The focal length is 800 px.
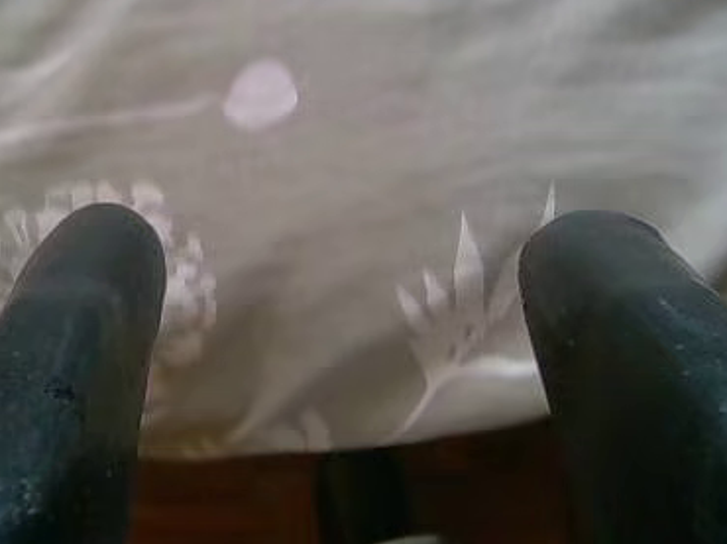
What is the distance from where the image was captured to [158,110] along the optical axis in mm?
210

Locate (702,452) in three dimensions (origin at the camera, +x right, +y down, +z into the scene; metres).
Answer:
(0.027, 0.014, 0.067)

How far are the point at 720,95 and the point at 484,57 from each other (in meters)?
0.062

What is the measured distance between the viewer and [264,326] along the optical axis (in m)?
0.219

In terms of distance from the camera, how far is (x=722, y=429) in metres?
0.066

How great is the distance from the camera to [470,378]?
9.06 inches

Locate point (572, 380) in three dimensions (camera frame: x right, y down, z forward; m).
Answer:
(0.023, 0.012, 0.093)

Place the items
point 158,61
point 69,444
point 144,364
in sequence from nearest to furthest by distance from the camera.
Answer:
1. point 69,444
2. point 144,364
3. point 158,61

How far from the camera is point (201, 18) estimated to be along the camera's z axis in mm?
209

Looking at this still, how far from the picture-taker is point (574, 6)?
21.2 cm

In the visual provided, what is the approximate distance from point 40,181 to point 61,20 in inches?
1.80

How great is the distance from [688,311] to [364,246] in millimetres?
141

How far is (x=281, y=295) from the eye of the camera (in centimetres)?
21.6

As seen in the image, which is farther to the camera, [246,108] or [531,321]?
[246,108]

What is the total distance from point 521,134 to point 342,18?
0.057m

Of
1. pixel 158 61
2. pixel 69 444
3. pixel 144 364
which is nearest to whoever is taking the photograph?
pixel 69 444

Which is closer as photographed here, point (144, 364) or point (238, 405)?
point (144, 364)

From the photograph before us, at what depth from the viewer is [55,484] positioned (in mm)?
57

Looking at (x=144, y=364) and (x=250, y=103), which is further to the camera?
(x=250, y=103)

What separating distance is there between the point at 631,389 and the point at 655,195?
15.0 centimetres

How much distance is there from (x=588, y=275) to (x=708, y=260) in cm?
14.3

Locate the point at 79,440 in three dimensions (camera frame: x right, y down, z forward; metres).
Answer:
(-0.022, 0.013, 0.061)

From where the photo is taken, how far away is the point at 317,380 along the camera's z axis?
0.228 m
